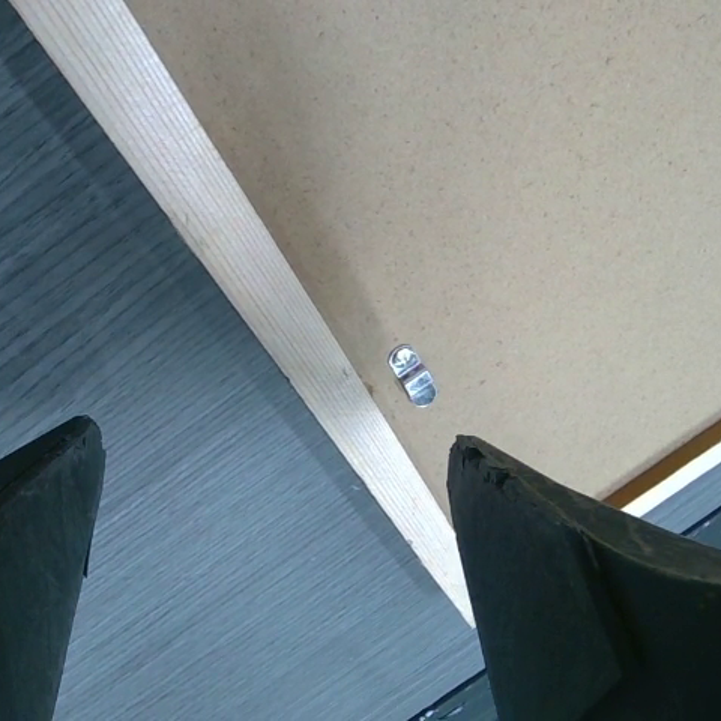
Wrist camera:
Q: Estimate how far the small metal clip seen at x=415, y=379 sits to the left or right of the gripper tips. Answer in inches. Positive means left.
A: -1.6
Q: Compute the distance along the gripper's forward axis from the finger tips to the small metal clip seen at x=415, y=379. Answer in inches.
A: 1.4
